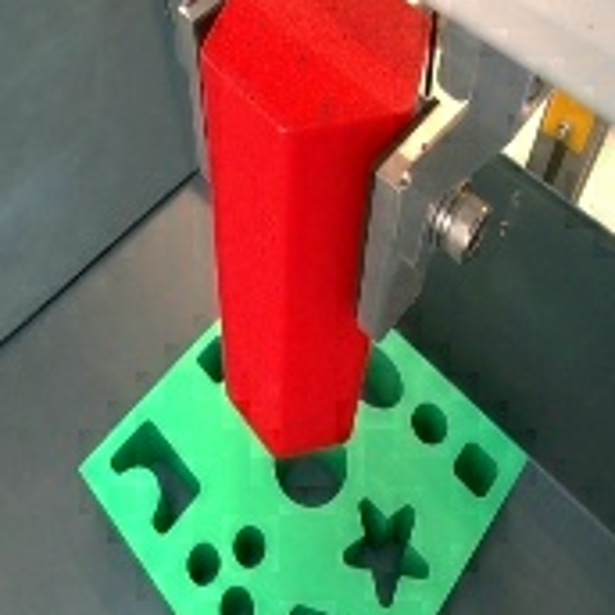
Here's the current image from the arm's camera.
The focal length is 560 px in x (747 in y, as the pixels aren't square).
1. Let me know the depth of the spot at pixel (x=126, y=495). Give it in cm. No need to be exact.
38 centimetres.
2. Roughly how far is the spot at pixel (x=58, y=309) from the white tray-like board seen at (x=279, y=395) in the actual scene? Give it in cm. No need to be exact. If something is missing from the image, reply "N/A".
N/A
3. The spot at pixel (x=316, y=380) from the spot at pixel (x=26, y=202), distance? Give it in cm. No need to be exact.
43 centimetres.
